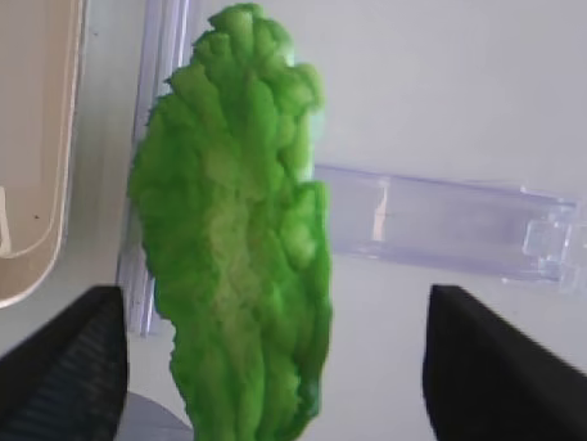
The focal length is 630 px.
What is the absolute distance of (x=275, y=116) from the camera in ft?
0.411

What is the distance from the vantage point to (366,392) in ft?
0.852

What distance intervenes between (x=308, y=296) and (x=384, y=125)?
0.124 metres

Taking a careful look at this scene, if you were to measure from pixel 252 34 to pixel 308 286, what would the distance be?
0.058 m

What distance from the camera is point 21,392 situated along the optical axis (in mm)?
81

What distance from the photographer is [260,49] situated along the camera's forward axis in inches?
5.29

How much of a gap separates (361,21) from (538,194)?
0.094 meters

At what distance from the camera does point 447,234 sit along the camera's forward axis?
0.245 metres

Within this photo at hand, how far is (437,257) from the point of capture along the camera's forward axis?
24.7 cm

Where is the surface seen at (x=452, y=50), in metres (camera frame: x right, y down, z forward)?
(0.058, -0.062, 0.229)

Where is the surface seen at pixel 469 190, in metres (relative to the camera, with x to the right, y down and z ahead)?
(0.067, -0.011, 0.241)

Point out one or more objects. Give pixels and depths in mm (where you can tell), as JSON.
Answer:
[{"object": "unfilled holder", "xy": [454, 225], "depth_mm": 244}, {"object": "ruffled green lettuce", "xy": [236, 259]}]

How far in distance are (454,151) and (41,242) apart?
0.523ft

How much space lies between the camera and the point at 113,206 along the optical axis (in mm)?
238

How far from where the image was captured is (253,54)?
13.5cm

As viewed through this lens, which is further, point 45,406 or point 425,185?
point 425,185

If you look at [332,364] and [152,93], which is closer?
[152,93]

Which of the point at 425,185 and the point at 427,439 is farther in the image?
the point at 427,439
